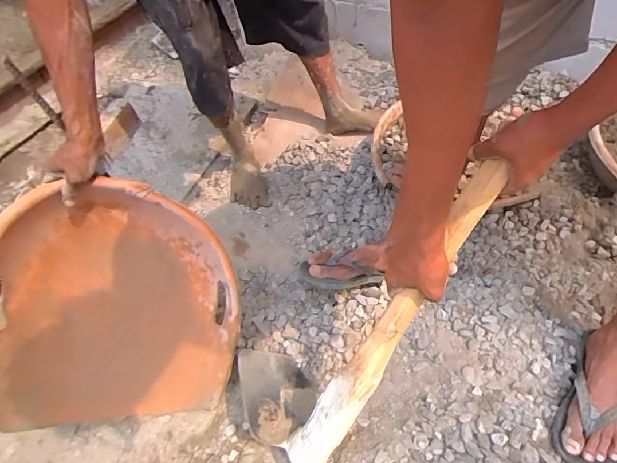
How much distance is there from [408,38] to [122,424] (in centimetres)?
79.7

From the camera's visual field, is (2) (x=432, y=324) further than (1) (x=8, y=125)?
No

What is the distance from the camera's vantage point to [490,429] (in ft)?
2.228

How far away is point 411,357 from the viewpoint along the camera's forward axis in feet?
2.587

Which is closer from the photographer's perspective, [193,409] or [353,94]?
[193,409]

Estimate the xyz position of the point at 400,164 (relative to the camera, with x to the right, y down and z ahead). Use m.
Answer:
(0.223, -0.161, 0.962)

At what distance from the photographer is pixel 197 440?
0.748 meters

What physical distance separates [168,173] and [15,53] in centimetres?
108.8

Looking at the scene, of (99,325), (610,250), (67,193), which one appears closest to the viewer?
(67,193)

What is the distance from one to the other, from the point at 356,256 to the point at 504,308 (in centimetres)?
31.8

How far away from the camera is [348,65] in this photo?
1384 millimetres

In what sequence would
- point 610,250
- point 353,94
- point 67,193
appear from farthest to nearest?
point 353,94 > point 610,250 > point 67,193

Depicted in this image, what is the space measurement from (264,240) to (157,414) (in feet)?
1.540

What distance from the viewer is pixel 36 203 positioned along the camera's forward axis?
667 millimetres

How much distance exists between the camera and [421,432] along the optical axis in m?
0.674

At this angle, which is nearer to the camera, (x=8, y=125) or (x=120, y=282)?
(x=120, y=282)

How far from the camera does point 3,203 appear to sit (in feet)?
4.670

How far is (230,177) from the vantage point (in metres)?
1.230

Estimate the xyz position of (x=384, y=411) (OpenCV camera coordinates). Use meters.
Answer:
(0.139, 0.328, 0.730)

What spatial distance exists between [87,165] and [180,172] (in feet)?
1.838

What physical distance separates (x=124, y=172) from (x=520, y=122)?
1274mm

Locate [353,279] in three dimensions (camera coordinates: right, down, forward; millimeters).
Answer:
(98, 104, 863)

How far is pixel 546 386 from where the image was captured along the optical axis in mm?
719
